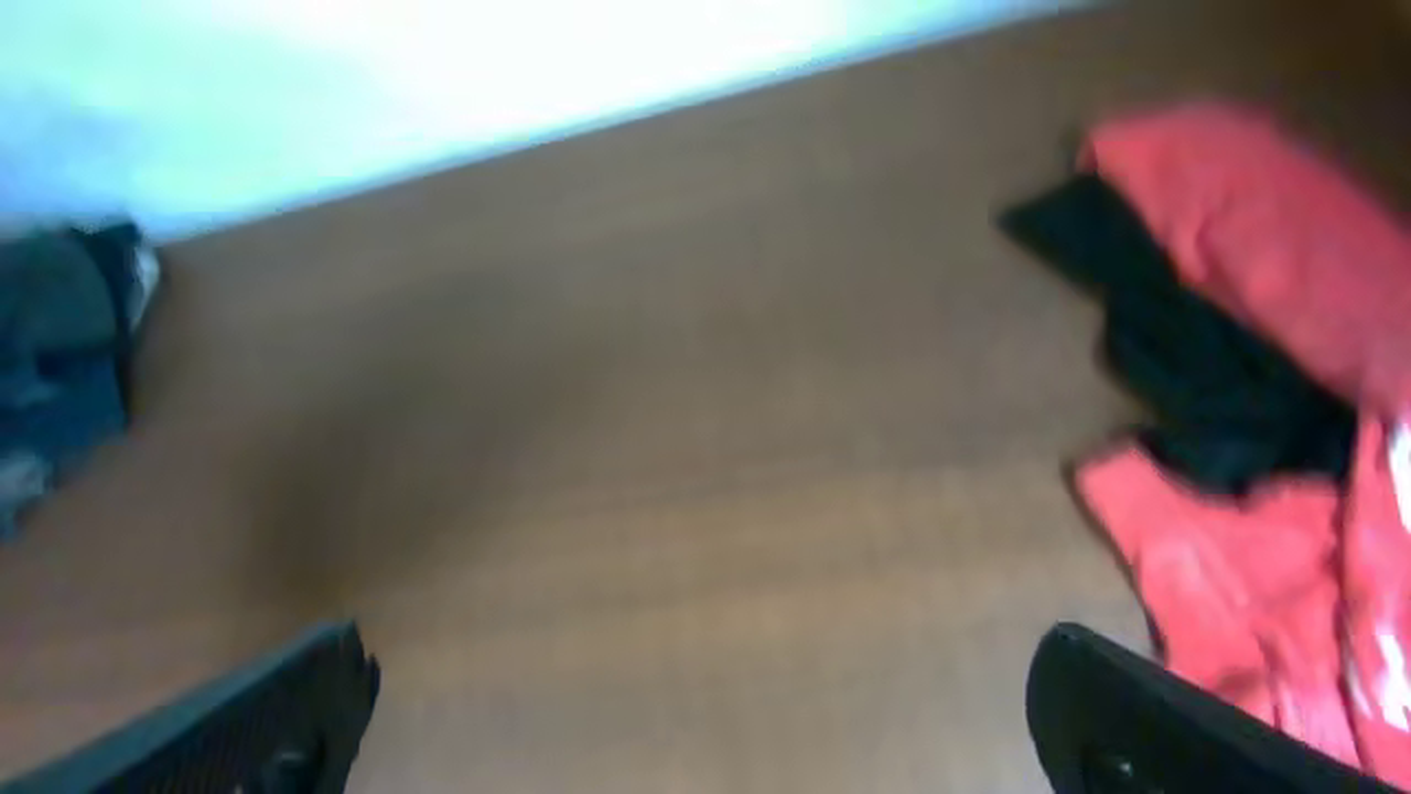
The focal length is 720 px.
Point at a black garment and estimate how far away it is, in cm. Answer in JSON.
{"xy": [1251, 422], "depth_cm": 42.3}
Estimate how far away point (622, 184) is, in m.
0.659
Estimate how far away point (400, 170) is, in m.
0.732
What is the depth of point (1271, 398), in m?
0.426
